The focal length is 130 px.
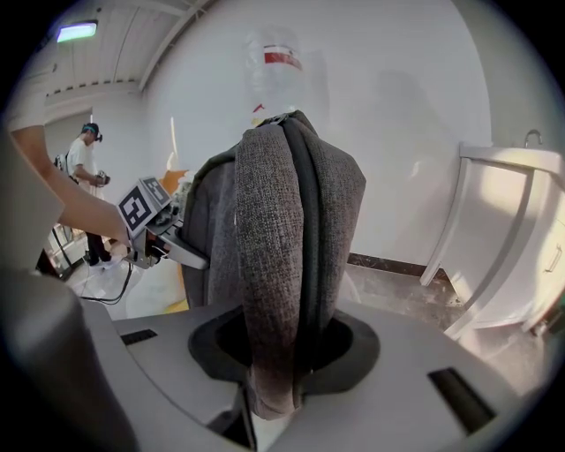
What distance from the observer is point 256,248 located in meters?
0.07

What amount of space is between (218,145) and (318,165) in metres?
1.11

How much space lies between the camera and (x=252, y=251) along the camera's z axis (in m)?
0.07

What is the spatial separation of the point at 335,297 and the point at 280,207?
6.1cm

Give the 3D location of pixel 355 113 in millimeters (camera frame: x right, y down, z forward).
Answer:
(308, -497, 439)

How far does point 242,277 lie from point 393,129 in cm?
73.0

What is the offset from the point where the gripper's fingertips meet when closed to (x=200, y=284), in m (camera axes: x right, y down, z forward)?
(-0.150, 0.055, 0.107)

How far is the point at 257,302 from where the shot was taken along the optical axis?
64mm

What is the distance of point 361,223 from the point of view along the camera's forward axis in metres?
0.66

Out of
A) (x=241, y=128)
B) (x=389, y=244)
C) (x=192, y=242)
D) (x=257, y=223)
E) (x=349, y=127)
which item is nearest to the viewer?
(x=257, y=223)

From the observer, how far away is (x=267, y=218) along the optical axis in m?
0.07

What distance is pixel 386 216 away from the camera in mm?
579

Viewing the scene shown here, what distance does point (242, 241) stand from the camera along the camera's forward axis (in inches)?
2.62

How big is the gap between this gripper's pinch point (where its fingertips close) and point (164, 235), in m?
0.23

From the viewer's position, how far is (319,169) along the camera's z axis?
7.8 centimetres

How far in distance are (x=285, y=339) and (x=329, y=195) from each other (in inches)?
3.51

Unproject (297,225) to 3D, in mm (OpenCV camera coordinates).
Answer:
(6, -1, 70)

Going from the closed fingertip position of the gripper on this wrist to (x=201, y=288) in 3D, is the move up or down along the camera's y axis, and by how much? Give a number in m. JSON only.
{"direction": "down", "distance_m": 0.063}

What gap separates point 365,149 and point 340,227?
63.8 cm

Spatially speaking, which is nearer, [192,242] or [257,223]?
[257,223]

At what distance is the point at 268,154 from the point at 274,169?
0.01 meters

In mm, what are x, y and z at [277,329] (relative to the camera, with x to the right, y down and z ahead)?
(-4, 57, 63)

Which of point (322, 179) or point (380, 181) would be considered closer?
point (322, 179)

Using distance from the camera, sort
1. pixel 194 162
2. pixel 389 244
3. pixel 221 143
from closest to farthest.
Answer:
pixel 389 244, pixel 221 143, pixel 194 162

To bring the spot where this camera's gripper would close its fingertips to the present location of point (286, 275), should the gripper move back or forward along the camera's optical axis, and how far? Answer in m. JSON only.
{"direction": "back", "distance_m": 0.041}

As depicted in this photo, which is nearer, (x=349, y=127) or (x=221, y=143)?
(x=349, y=127)

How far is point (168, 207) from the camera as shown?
20.2 centimetres
